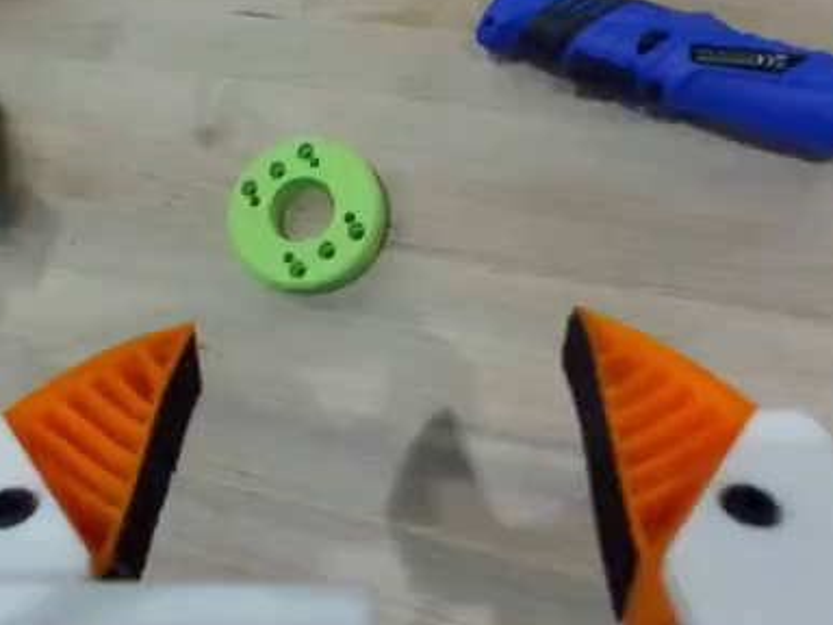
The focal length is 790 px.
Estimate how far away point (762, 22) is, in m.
0.425
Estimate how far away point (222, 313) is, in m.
0.461
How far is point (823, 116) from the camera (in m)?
0.372
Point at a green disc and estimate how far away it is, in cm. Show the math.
Location: (298, 263)
Edge pixels: (252, 272), (363, 161)
Span in the image = √((363 - 252)² + (272 - 161)²) = 157 px
Physical span ≈ 8.7 cm
Depth = focal length · physical span / span in the image = 790 · 8.7 / 157 = 43.8 cm
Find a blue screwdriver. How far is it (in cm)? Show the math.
Location: (775, 92)
Edge pixels: (696, 122), (727, 25)
Span in the image = √((727 - 696)² + (122 - 25)²) = 102 px
Physical span ≈ 4.8 cm
Depth = focal length · physical span / span in the image = 790 · 4.8 / 102 = 37.2 cm
